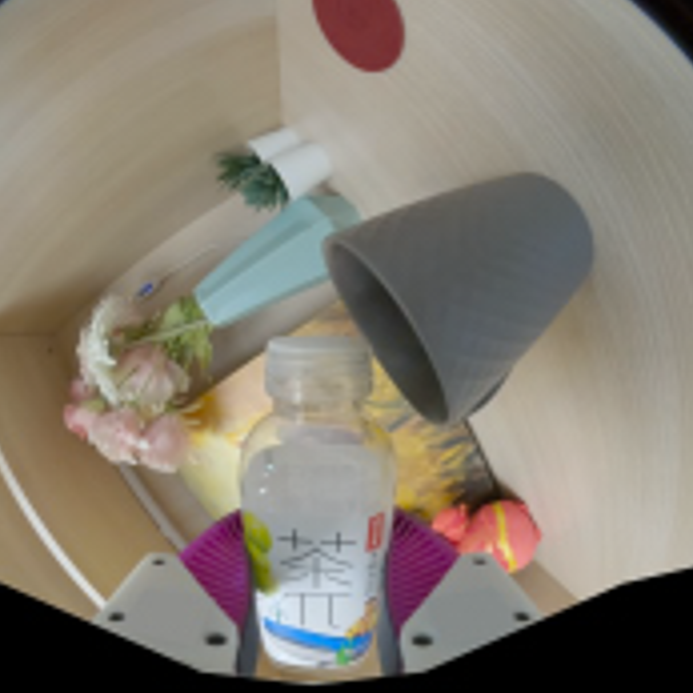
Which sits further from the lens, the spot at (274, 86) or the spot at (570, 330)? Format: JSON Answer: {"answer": "spot at (274, 86)"}
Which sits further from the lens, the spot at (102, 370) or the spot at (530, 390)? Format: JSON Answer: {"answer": "spot at (102, 370)"}
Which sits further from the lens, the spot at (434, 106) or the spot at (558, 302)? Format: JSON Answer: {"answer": "spot at (434, 106)"}
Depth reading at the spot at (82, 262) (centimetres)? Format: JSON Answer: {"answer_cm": 35.6}
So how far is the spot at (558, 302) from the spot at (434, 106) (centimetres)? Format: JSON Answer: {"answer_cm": 13.0}
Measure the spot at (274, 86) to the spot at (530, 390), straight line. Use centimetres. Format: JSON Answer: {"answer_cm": 39.2}
